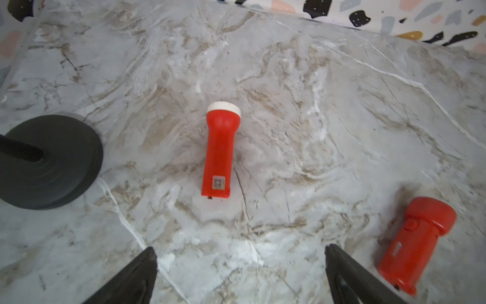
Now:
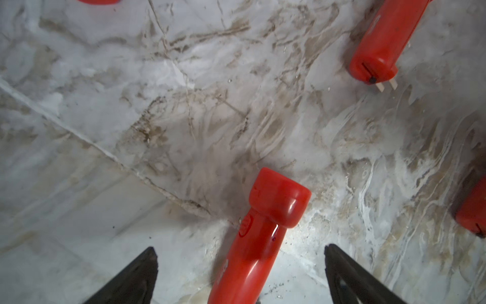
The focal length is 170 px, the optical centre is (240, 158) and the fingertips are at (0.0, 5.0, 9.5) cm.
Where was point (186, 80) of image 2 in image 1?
[258, 258]
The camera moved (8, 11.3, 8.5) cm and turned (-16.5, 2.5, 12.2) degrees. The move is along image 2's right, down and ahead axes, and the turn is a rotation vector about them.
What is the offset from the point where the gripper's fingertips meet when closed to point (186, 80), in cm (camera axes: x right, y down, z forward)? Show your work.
In image 1: (258, 258)
Lens distortion: small, but non-square pixels can throw off triangulation
Estimated depth ≈ 15.7 cm
Right of the camera ≈ -4.9 cm
Down from the camera ≈ -6.7 cm
Offset = (right, down, depth) - fingertips = (-4.9, -6.7, 15.7) - (0.0, 5.0, 9.5) = (-4.9, -11.7, 6.2) cm
Between the fingers? no
